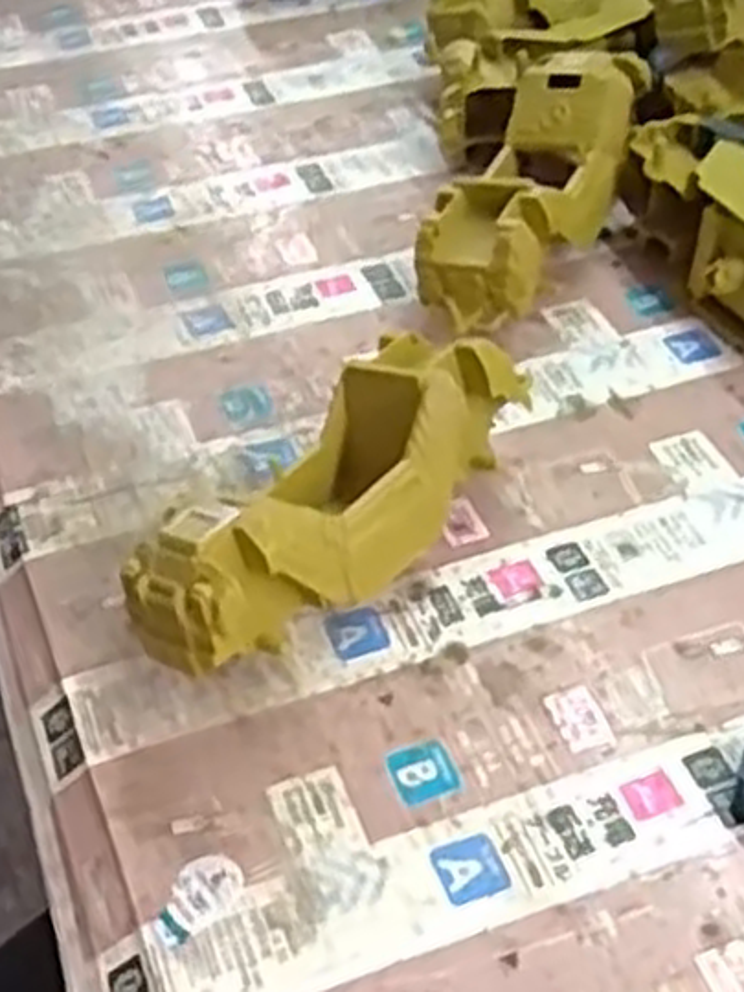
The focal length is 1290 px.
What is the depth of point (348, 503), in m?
0.419
